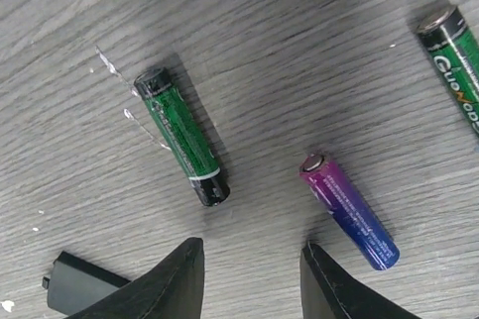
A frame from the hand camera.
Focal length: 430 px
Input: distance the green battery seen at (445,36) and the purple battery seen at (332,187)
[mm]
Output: Approximately 49 mm.
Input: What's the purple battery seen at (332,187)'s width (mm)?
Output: Approximately 10 mm.
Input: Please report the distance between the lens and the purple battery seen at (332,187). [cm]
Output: Approximately 12.4 cm.
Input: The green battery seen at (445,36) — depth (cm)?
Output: Approximately 9.1 cm.
